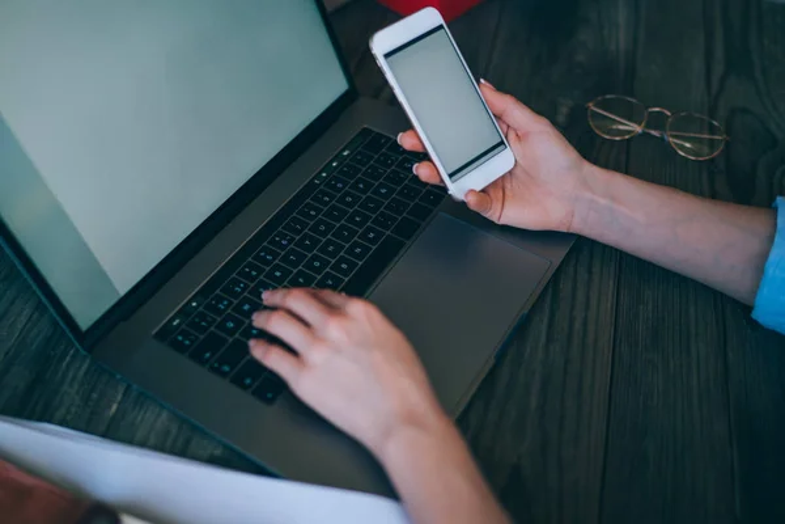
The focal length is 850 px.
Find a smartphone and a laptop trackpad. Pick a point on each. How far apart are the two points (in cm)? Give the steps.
Smartphone: pixel (442, 101), depth ≈ 66.5 cm
Laptop trackpad: pixel (457, 300), depth ≈ 62.6 cm
Offset across the image ≈ 15.4 cm
Depth offset = 66.5 − 62.6 = 3.9 cm
Straight-line distance = √(offset across the image² + depth offset²) = √(15.4² + 3.9²) = 15.9 cm
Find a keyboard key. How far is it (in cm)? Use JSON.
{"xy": [373, 266], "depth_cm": 64.8}
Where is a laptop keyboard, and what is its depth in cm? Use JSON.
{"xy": [308, 256], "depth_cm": 65.4}
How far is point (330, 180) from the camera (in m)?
0.703
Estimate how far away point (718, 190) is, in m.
0.714
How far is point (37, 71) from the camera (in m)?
0.552
